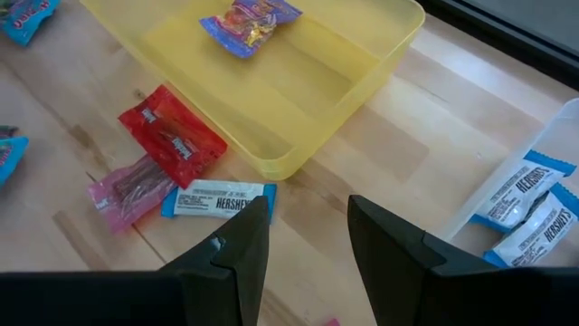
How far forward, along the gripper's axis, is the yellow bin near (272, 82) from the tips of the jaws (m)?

0.205

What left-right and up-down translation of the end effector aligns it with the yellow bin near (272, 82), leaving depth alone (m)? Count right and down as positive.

(-0.027, -0.026)

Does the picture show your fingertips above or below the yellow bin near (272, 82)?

below

